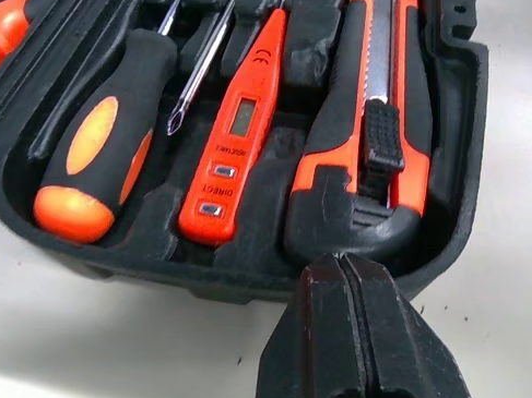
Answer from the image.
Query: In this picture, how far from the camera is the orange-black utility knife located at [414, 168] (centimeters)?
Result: 12.2
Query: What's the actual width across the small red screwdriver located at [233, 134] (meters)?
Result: 0.016
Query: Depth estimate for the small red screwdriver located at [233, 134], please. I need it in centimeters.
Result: 13.3
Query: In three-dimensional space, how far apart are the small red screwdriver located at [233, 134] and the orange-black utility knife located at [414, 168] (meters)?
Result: 0.056
